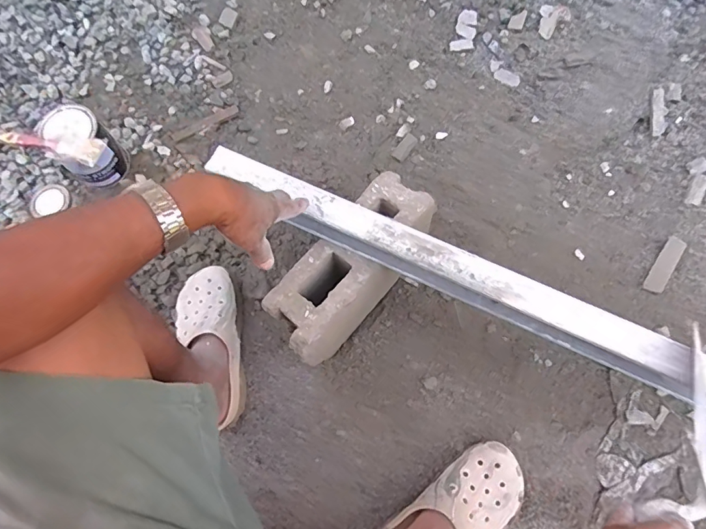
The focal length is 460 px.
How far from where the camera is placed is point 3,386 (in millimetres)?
353

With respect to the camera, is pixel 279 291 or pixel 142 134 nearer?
pixel 279 291

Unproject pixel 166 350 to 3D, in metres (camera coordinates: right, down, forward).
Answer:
(-0.225, 0.103, 0.557)

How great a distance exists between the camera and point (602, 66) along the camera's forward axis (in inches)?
35.58

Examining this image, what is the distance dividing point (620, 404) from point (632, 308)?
0.539 ft

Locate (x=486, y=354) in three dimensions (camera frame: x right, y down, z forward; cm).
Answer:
(22.7, 15.3, 78.8)

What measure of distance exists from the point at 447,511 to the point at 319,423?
24.0cm

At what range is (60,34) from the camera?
106.8 cm

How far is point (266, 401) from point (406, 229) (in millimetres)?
400

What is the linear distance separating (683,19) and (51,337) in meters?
1.174

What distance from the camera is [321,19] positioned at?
3.436 ft

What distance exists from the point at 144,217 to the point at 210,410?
0.244m

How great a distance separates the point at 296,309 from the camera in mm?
650

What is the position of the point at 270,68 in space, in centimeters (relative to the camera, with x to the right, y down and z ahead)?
(-18.5, -43.9, 103.7)

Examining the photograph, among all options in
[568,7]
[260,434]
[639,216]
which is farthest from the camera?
[568,7]

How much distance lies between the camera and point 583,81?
2.973 ft

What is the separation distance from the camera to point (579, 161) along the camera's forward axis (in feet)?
2.950

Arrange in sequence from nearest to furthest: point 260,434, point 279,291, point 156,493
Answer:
point 156,493 < point 279,291 < point 260,434

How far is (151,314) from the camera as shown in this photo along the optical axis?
523 millimetres

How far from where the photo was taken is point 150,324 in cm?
52.0

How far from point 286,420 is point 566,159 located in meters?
0.712

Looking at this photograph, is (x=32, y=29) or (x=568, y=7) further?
(x=32, y=29)
